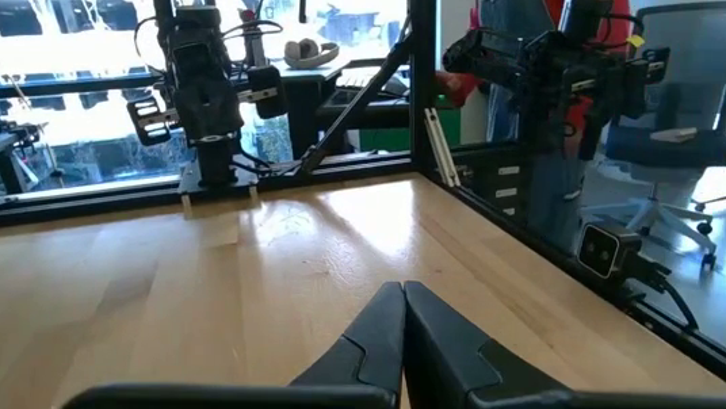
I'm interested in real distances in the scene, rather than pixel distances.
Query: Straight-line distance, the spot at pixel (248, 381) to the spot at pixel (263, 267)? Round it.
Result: 7 inches
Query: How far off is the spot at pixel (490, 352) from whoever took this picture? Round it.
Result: 3 inches
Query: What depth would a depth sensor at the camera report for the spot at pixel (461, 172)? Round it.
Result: 33 inches
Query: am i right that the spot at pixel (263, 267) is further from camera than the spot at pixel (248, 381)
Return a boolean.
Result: True
